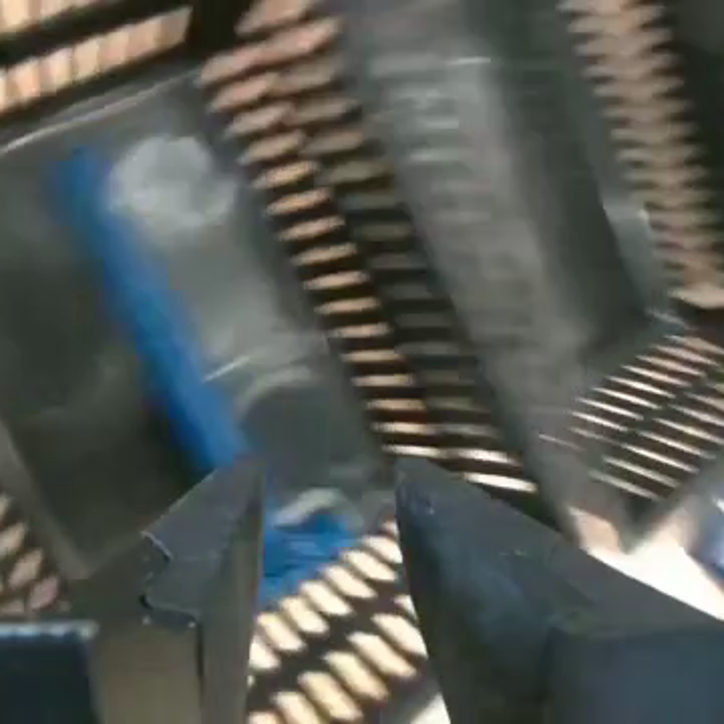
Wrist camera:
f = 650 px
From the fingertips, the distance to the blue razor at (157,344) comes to 6.7 cm.
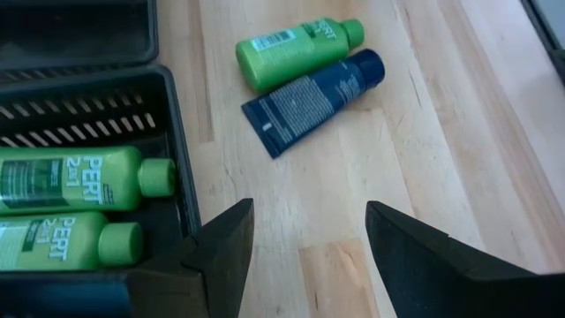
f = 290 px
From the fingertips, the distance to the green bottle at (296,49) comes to 13.6 cm.
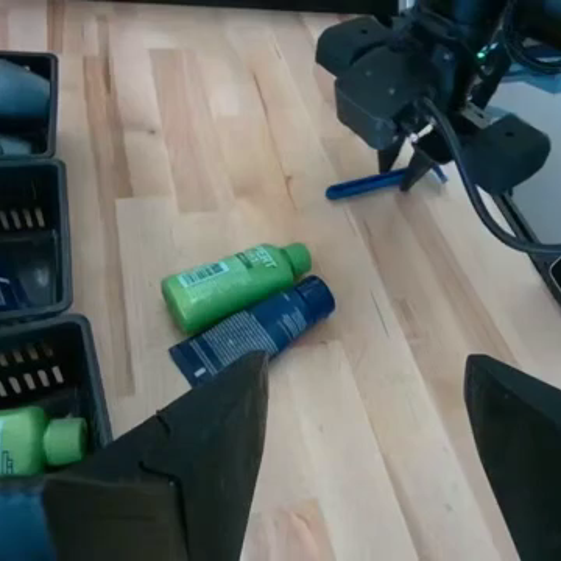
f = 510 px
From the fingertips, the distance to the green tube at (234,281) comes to 22.1 cm.
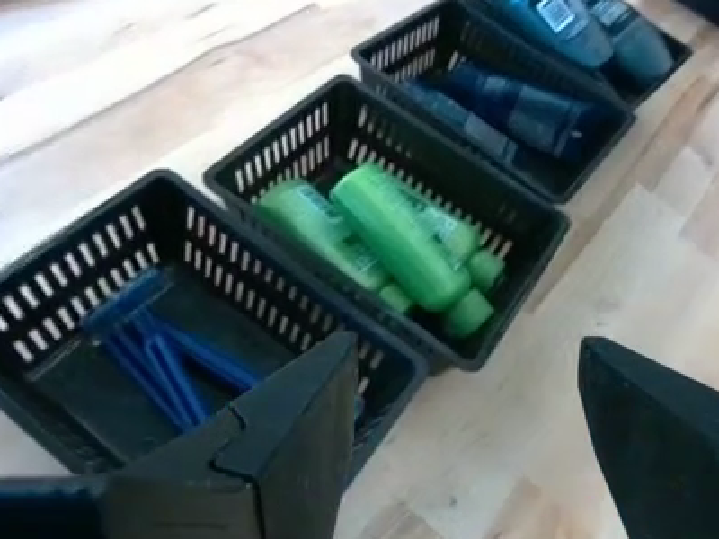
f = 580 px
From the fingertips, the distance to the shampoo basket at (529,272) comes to 19.7 cm.
